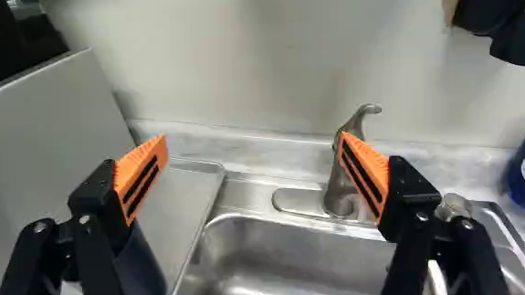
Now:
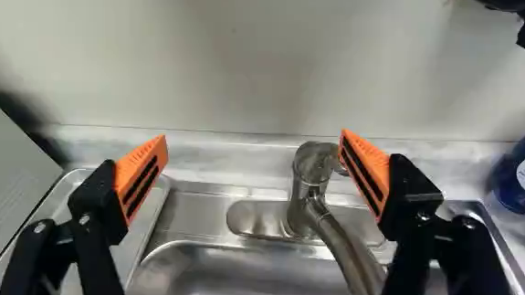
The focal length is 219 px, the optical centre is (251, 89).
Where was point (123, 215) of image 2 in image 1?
on the gripper
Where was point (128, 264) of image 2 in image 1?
[194, 228]
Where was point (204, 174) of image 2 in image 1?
[251, 167]
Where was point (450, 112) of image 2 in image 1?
[459, 118]
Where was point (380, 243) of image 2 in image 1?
hidden
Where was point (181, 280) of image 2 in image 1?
[228, 256]
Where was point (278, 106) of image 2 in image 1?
[318, 108]
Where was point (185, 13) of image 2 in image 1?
[260, 35]
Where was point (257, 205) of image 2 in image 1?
[299, 189]
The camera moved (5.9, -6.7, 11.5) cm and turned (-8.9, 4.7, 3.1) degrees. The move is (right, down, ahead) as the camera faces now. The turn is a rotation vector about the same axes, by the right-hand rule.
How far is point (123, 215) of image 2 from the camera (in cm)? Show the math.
In image 1: it moves with the camera, so can't triangulate
Depth by eye ≈ 12.1 cm
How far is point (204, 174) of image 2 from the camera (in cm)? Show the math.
In image 1: (251, 167)
Lens distortion: small
With the camera's turn undone = (251, 167) rotated by (8.9, -4.7, -3.1) degrees = (237, 131)
Disparity in y = 131 - 174 = -43 px
Pixels from centre = 131 - 89 = 42 px
Depth = (focal length * move down - pixels from centre * move ahead) / disparity = (219 * (-6.7) - 42 * 11.5) / (-43) = (-1467.3 - 483) / (-43) = -1950.3 / (-43) = 45.4 cm
